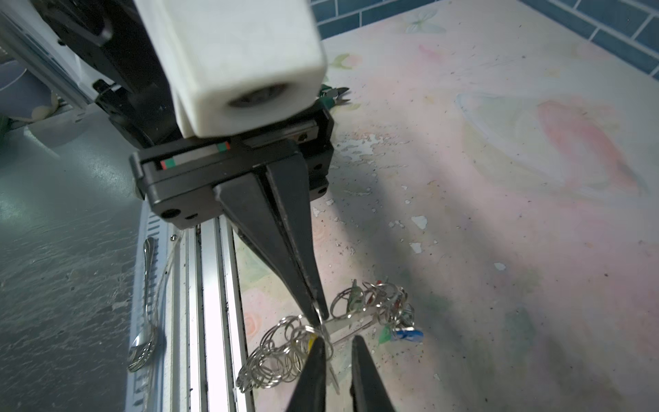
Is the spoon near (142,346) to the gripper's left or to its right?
left
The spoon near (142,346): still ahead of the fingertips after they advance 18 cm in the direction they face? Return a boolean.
false
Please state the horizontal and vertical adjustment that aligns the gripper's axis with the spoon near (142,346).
left 21.5 cm, down 15.3 cm
